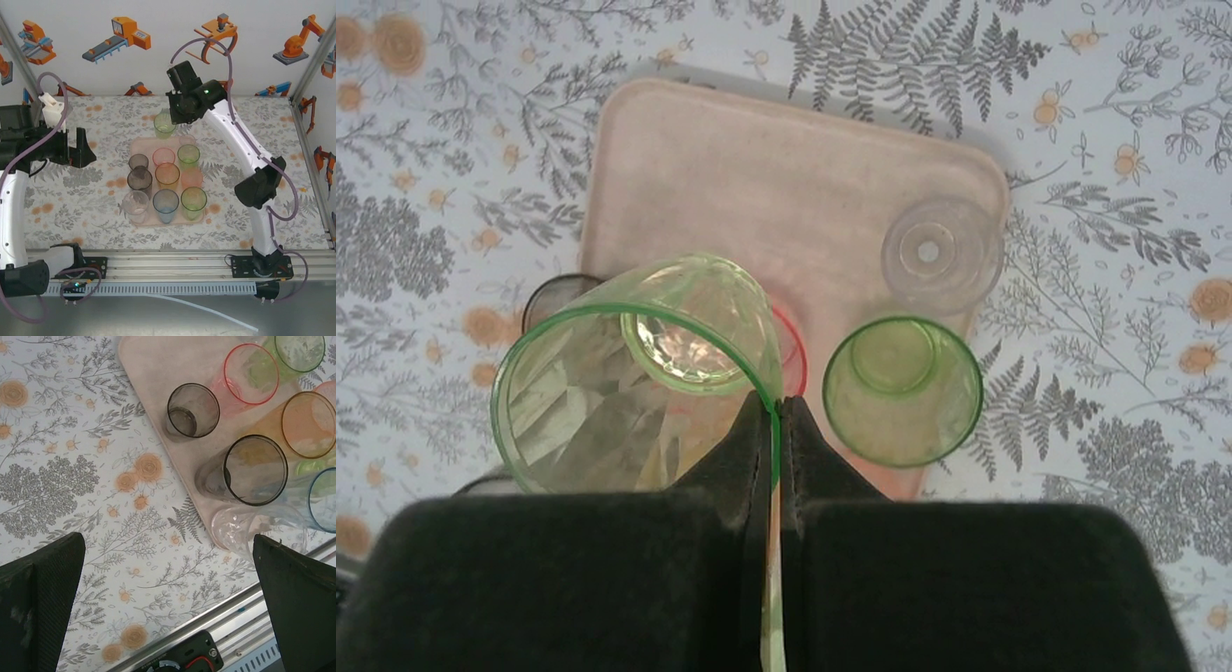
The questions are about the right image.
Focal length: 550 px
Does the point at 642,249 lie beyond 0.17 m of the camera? yes
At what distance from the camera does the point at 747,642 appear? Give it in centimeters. 6.8 cm
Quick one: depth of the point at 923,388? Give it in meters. 0.376 m
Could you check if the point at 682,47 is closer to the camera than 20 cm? no
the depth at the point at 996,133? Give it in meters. 0.342 m
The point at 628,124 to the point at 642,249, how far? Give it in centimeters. 8.3 cm
